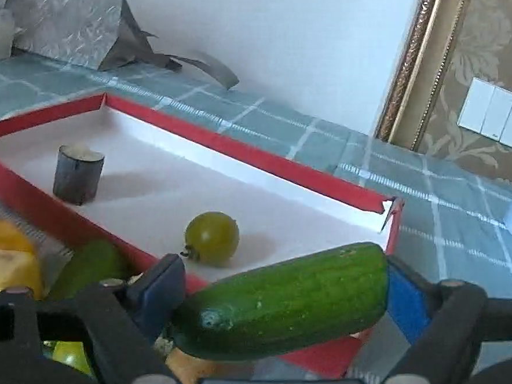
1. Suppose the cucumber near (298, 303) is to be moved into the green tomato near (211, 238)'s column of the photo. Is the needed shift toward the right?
no
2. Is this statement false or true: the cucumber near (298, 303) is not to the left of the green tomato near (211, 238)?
true
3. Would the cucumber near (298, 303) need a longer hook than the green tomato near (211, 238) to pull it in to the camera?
no
